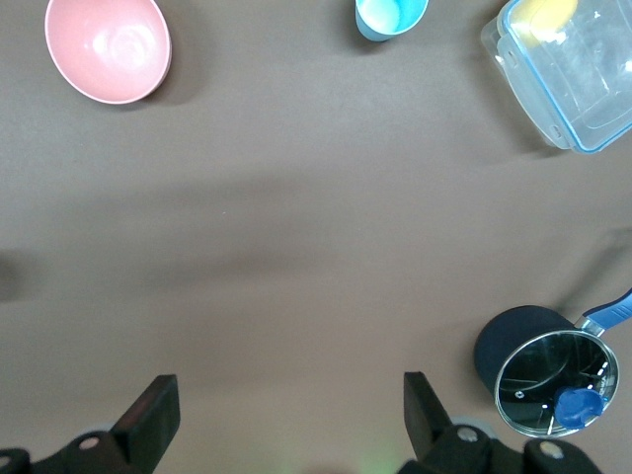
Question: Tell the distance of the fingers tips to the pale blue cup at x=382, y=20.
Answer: 0.449 m

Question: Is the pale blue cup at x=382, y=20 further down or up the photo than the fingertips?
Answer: up

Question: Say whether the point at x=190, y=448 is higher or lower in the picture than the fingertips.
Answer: lower

